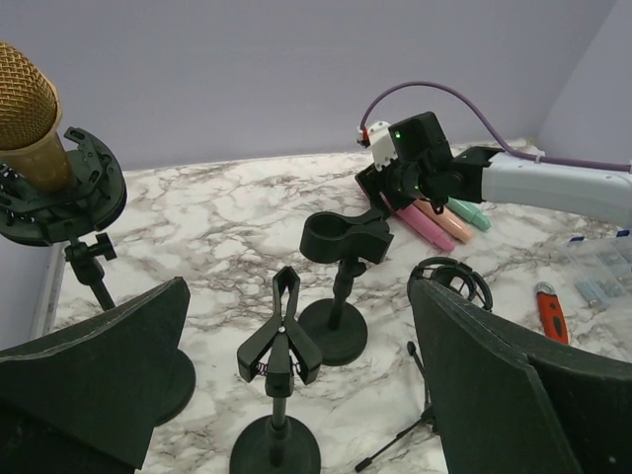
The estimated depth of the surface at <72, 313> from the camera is 57.1 cm.
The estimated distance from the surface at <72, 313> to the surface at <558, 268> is 84.6 cm.
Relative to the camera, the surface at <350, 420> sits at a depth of 51.0 cm.
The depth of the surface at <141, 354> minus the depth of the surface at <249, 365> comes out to -11.4 cm.
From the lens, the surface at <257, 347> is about 23.0 cm away.
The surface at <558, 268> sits 73.7 cm from the camera.
